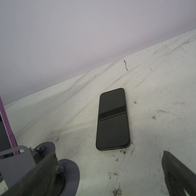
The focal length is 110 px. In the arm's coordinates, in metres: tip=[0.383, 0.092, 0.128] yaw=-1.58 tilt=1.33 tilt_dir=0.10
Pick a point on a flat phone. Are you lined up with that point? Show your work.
Flat phone: pixel (112, 120)
Going straight down, the gripper lands at: (136, 186)
Error right in the image ≈ -0.030 m
Error up in the image ≈ 0.112 m
Image right, in the arm's axes = (cos(yaw), sin(yaw)) = (cos(-1.58), sin(-1.58)) = (-0.009, -1.000)
Image up, in the arm's axes = (-sin(yaw), cos(yaw)) = (1.000, -0.009)
Move = error right · image right + error up · image up = -0.030 · (-0.009, -1.000) + 0.112 · (1.000, -0.009) = (0.112, 0.029) m
New position = tip + move = (0.383, 0.092) + (0.112, 0.029) = (0.495, 0.121) m
Distance to move = √(0.112² + 0.029²) = 0.116 m
Lined up (within 0.02 m)? 0.116 ≥ 0.02, so no
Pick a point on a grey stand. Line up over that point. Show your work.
Grey stand: pixel (13, 164)
Going straight down, the gripper lands at: (136, 186)
Error right in the image ≈ -0.143 m
Error up in the image ≈ 0.017 m
Image right, in the arm's axes = (cos(yaw), sin(yaw)) = (cos(-1.58), sin(-1.58)) = (-0.009, -1.000)
Image up, in the arm's axes = (-sin(yaw), cos(yaw)) = (1.000, -0.009)
Move = error right · image right + error up · image up = -0.143 · (-0.009, -1.000) + 0.017 · (1.000, -0.009) = (0.018, 0.143) m
New position = tip + move = (0.383, 0.092) + (0.018, 0.143) = (0.401, 0.235) m
Distance to move = √(0.018² + 0.143²) = 0.144 m
Lined up to begin with (within 0.02 m)? 0.144 ≥ 0.02, so no
